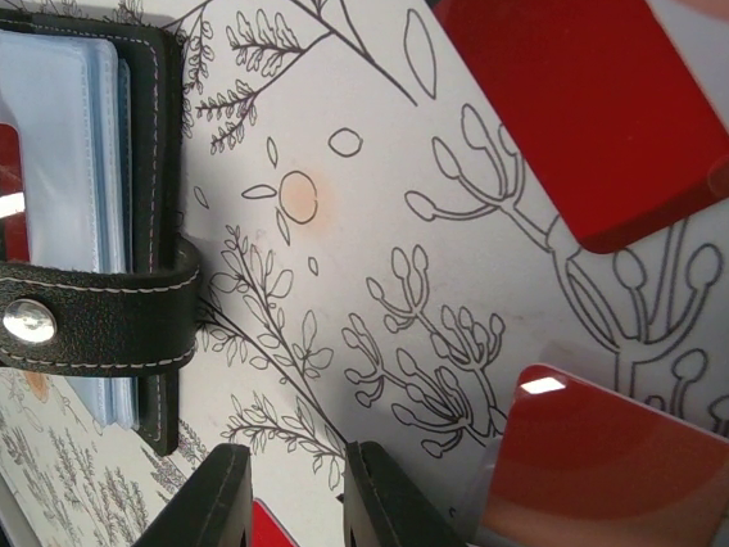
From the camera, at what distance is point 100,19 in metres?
0.118

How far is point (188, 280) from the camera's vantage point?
0.328 feet

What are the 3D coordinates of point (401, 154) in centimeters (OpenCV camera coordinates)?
(0.5, -1.7, 7.8)

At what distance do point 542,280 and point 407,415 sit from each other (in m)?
0.032

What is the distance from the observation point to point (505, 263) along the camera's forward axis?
0.073 meters

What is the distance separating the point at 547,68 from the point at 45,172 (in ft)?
0.376

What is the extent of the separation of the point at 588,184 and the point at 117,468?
0.167 metres

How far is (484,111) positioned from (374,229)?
0.024 meters

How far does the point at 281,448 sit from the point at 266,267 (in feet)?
0.125

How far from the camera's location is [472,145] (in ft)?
0.234

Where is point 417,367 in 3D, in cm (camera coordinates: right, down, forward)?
(0.8, 1.4, 8.5)

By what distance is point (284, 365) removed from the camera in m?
0.105

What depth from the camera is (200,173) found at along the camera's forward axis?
0.352 ft

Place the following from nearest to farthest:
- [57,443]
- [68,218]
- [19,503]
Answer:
[68,218], [57,443], [19,503]

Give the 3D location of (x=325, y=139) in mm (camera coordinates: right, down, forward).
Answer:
(-6, -21, 86)

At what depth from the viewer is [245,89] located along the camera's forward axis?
0.309 feet

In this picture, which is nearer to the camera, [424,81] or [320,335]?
[424,81]

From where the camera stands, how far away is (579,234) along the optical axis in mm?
65

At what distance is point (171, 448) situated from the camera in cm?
13.8

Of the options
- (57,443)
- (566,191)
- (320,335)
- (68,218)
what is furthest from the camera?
(57,443)

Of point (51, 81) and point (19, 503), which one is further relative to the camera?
point (19, 503)

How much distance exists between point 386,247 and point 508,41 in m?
0.032
